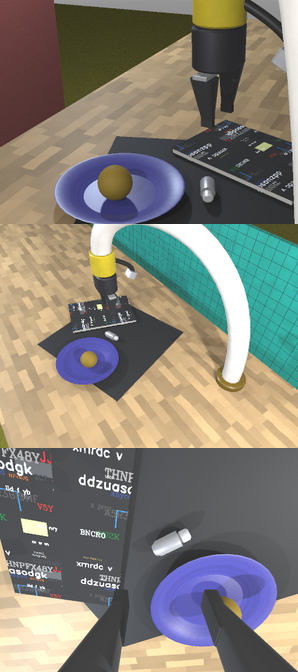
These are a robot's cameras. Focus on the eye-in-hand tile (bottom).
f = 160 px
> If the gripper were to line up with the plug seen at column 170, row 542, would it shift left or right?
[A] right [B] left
[A]
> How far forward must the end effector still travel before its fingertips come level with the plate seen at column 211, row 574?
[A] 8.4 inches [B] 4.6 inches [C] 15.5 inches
[B]
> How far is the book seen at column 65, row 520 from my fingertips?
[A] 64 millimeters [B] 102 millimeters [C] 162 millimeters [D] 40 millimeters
[C]
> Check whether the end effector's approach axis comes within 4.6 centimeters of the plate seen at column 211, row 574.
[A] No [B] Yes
[A]
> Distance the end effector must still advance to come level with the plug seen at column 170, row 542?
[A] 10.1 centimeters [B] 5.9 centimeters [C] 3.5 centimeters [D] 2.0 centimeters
[A]
